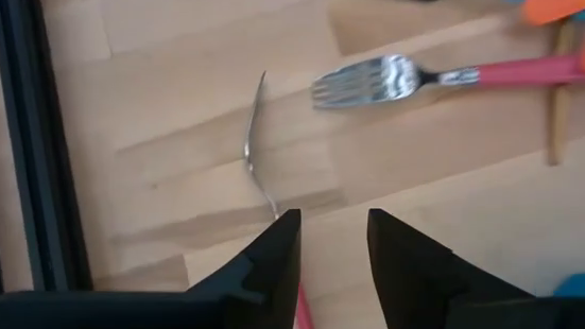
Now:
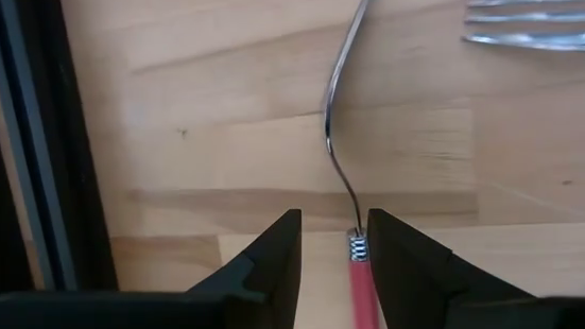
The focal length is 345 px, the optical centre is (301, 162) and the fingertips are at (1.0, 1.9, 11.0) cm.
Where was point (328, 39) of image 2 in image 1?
[241, 115]
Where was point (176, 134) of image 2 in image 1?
[149, 188]
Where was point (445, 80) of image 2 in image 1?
[309, 129]
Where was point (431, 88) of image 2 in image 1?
[302, 134]
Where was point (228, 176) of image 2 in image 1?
[188, 209]
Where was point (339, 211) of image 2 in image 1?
[264, 217]
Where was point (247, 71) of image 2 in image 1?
[195, 140]
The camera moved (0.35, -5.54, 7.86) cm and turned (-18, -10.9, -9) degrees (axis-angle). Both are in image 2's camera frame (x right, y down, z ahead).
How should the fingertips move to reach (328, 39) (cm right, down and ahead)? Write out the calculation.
Same point in image 1: (241, 115)
Lens distortion: small
With the camera's turn undone = (241, 115) rotated by (18, 10.9, 9) degrees = (323, -7)
Disparity in y = -7 - 39 = -46 px
Pixels from centre = -7 - 162 = -169 px
Depth = (focal length * move down - pixels from centre * move ahead) / disparity = (345 * (-5.54) - (-169) * 7.86) / (-46) = (-1911.3 - (-1328.34)) / (-46) = -582.96 / (-46) = 12.7 cm
Right of the camera = (x - centre x) * depth / focal length = (328 - 301) * 12.7 / 345 = 1.0 cm
Down from the camera = (y - centre y) * depth / focal length = (39 - 162) * 12.7 / 345 = -4.5 cm
From the fingertips = (right, down, depth) - fingertips = (1.0, -4.5, 12.7) - (1.0, 1.9, 11.0) = (0.0, -6.4, 1.7) cm
Is that point where the fingertips would close? no
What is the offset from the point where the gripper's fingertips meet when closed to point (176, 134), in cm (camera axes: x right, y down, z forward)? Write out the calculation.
Same point in image 1: (149, 188)
Lens distortion: small
With the camera's turn undone = (149, 188) rotated by (18, 10.9, 9) degrees = (225, 61)
Disparity in y = 61 - 134 = -73 px
Pixels from centre = 61 - 162 = -101 px
Depth = (focal length * move down - pixels from centre * move ahead) / disparity = (345 * (-5.54) - (-101) * 7.86) / (-73) = (-1911.3 - (-793.86)) / (-73) = -1117.44 / (-73) = 15.3 cm
Right of the camera = (x - centre x) * depth / focal length = (176 - 301) * 15.3 / 345 = -5.5 cm
Down from the camera = (y - centre y) * depth / focal length = (134 - 162) * 15.3 / 345 = -1.2 cm
From the fingertips = (right, down, depth) - fingertips = (-5.5, -1.2, 15.3) - (1.0, 1.9, 11.0) = (-6.5, -3.1, 4.3) cm
Is that point where the fingertips would close? no
